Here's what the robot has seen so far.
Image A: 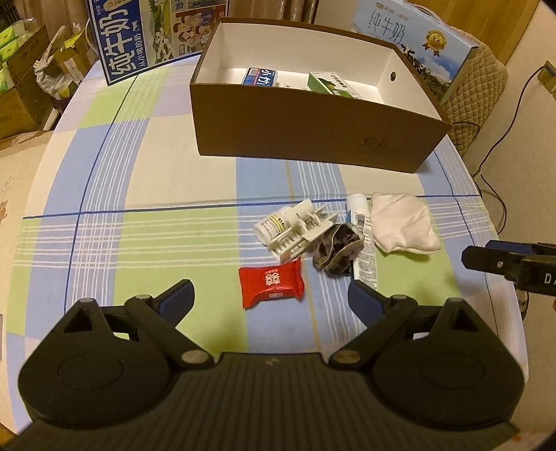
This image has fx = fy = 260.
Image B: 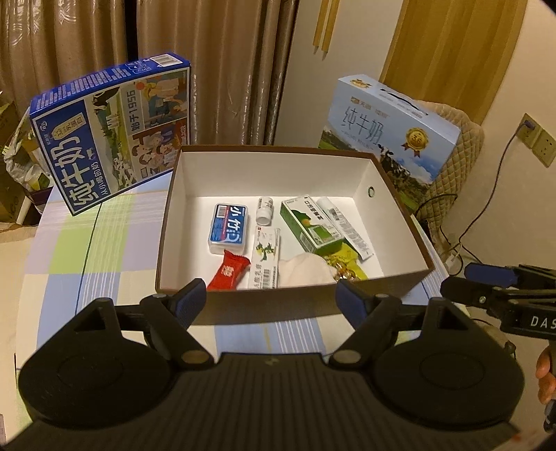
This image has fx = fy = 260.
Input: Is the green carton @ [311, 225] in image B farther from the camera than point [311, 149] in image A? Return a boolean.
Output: True
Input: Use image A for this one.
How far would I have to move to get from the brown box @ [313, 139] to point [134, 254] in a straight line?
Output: 26.3 centimetres.
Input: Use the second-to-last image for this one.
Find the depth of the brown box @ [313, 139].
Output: 32.0 centimetres.
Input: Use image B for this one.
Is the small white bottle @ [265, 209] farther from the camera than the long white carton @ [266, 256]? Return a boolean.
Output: True
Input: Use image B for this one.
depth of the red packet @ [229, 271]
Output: 35.6 centimetres.
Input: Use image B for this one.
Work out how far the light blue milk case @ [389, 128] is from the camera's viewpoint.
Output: 45.6 centimetres.
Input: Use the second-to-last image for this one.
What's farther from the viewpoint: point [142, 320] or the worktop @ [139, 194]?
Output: The worktop @ [139, 194].
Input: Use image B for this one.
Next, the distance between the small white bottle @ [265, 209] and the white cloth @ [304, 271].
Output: 13.8 centimetres.
